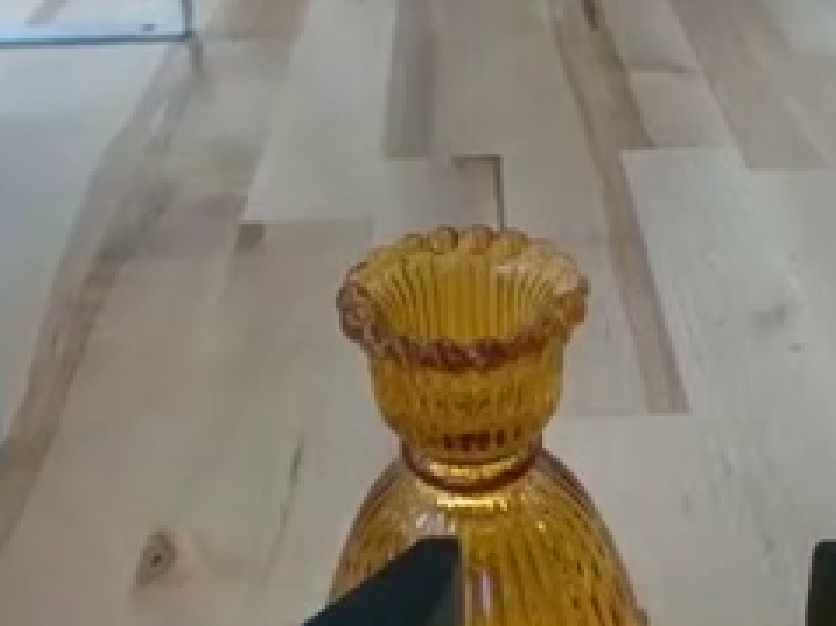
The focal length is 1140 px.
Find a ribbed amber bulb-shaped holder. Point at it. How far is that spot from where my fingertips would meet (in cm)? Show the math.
Where the fingertips would meet: at (643, 585), depth: about 11.0 cm
Ribbed amber bulb-shaped holder: at (463, 302), depth: about 18.0 cm
Ahead = object depth - fingertip depth = 18.0 - 11.0 = 7.0 cm
Right of the fingertips: about -2.2 cm
Down from the fingertips: about -3.3 cm
Distance = sqrt(ahead^2 + right^2 + down^2) = sqrt(7.0^2 + (-2.2)^2 + (-3.3)^2) = 8.0 cm
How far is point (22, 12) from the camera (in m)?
0.550
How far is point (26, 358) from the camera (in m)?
0.320
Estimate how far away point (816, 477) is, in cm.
27.5
